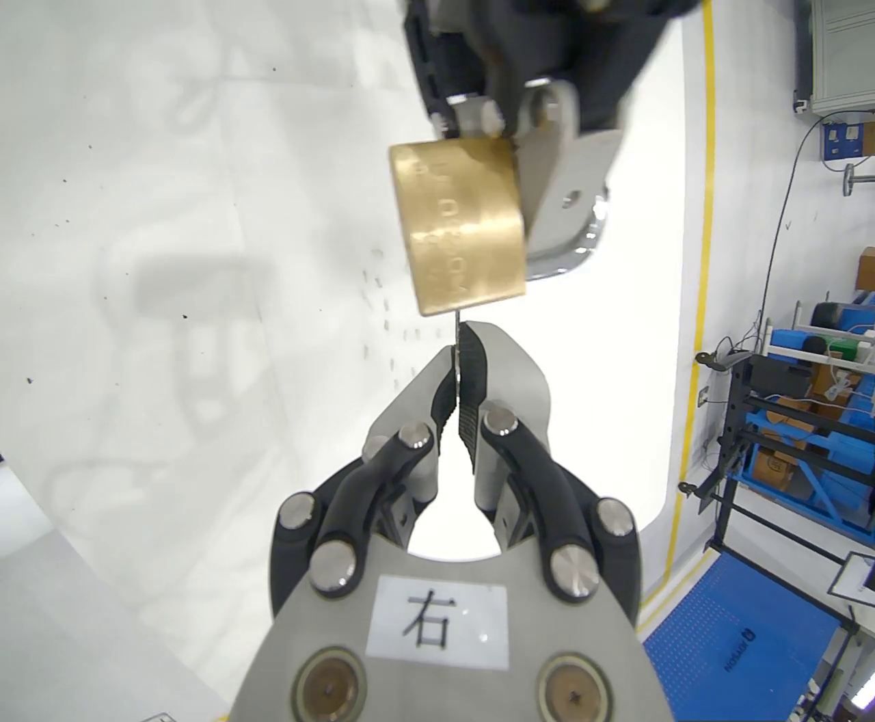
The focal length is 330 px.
The lock @ (456, 194) is how far from the camera? Measure in mm.
85
Give your best guess for how wide the lock @ (456, 194) is. Measure in mm.
33
